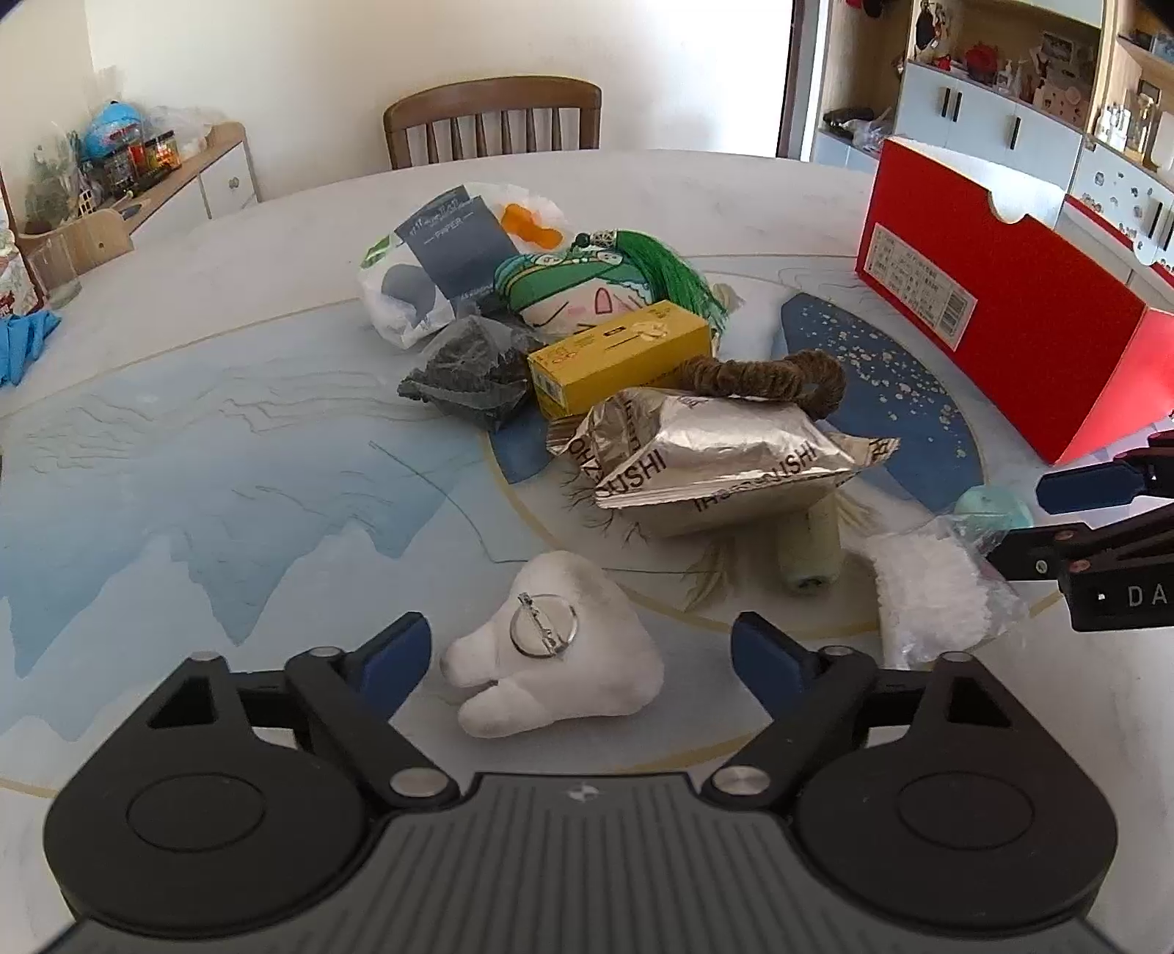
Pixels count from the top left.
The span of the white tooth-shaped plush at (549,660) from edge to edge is 0.057m.
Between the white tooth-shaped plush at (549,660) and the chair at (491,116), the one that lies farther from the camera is the chair.
